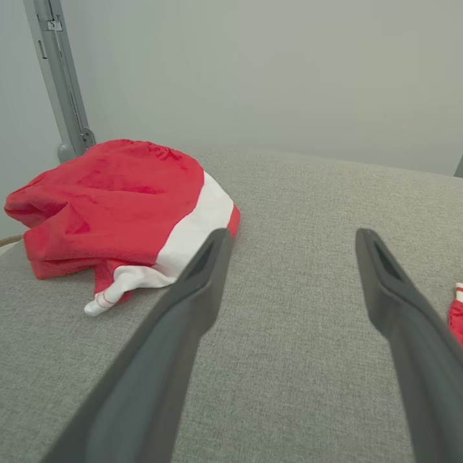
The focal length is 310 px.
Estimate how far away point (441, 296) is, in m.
0.245
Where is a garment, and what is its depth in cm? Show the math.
Location: (120, 211)
Edges: (32, 267), (208, 175)
Size in the image = sqrt((208 - 32)**2 + (267 - 175)**2) = 199 px
Actual size ~ 18.0 cm
Distance = focal length * actual size / size in the image = 310 * 18.0 / 199 = 28.0 cm
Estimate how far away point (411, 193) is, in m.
0.386
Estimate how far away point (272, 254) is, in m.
0.273
